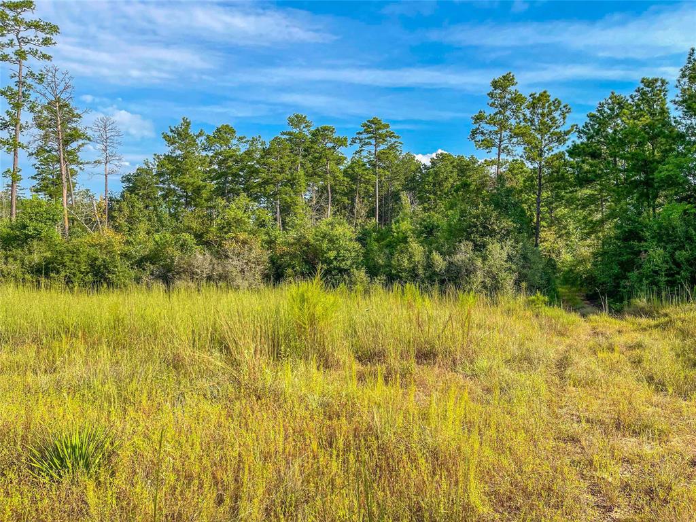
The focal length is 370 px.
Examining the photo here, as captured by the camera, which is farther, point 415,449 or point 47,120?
point 47,120

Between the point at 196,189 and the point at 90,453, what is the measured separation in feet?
118

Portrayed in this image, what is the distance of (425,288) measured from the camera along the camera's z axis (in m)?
13.8

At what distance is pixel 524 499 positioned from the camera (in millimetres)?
2252

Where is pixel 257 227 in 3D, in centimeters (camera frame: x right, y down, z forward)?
(-502, -186, 2020)

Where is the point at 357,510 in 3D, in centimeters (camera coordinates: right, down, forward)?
(6, 140, 205)

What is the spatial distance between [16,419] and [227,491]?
6.13ft

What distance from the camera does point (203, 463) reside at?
238 centimetres

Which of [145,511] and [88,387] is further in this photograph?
[88,387]

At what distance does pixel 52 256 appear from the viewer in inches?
629

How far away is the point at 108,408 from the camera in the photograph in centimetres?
304

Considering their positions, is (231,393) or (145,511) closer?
(145,511)

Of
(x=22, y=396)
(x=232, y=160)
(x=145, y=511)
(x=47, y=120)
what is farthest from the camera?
(x=232, y=160)

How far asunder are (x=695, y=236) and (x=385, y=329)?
11.1 metres

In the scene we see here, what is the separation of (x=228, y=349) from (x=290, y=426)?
6.27 feet

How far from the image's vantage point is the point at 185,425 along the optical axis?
2.75 meters

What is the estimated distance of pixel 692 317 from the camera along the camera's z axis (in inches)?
262

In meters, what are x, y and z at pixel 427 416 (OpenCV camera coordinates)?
(0.65, 1.27, 3.00)

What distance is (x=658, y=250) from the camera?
1062 centimetres

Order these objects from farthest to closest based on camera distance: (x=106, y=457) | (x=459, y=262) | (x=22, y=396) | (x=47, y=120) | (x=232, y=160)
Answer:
(x=232, y=160) > (x=47, y=120) > (x=459, y=262) > (x=22, y=396) > (x=106, y=457)

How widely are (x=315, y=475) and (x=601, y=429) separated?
2.48m

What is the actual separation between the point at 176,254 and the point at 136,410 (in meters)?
15.4

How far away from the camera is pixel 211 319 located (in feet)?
15.9
